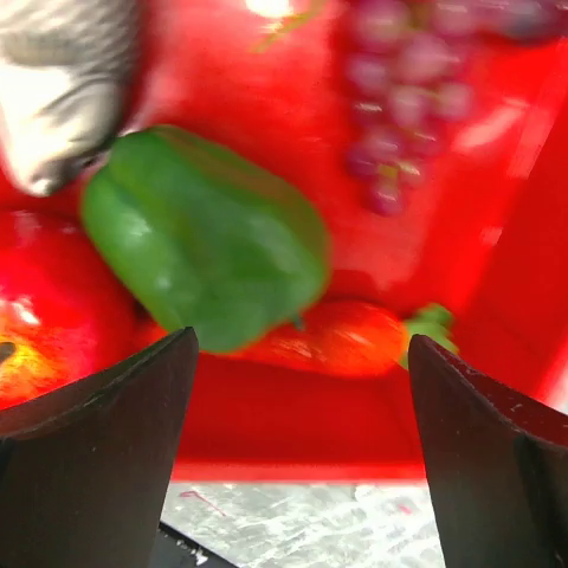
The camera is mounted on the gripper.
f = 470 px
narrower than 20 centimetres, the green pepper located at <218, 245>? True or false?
True
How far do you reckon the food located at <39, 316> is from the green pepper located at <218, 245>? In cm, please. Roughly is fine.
~7 centimetres
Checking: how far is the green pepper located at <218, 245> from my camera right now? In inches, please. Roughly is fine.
~6 inches
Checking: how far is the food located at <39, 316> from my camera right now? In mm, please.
~156 millimetres
